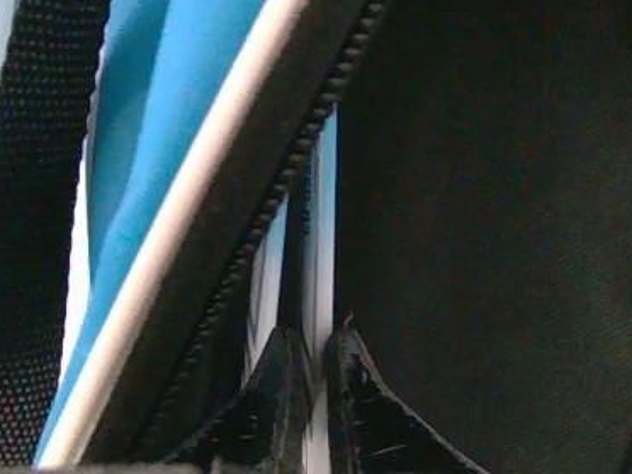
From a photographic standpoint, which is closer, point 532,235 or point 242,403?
point 242,403

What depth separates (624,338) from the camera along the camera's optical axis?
0.20 m

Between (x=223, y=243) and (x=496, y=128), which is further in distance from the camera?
(x=496, y=128)

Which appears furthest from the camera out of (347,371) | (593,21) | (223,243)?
(593,21)

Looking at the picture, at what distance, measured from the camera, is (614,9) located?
19.3cm

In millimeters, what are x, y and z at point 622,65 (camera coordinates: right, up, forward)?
(81, 45, 194)

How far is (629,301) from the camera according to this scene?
197mm

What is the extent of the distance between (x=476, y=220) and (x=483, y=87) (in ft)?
0.12

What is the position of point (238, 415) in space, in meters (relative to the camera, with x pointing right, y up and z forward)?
(-0.010, -0.024, 0.097)

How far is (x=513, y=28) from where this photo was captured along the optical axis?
0.652ft

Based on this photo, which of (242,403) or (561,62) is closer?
(242,403)

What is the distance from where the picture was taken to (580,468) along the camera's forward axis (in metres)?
0.20

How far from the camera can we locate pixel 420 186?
206mm

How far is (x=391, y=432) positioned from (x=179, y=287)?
3.2cm

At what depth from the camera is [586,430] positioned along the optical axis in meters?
0.20

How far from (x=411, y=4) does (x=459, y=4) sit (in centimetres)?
1.3

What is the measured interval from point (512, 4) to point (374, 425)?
0.14m

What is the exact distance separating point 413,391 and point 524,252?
50 mm

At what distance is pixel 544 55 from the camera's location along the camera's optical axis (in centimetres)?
19.8

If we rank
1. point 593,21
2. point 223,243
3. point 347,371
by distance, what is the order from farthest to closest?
point 593,21 > point 347,371 > point 223,243

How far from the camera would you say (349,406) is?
0.10m

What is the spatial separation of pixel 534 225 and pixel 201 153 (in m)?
0.14

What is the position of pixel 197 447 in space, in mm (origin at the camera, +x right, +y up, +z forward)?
(-14, -25, 86)
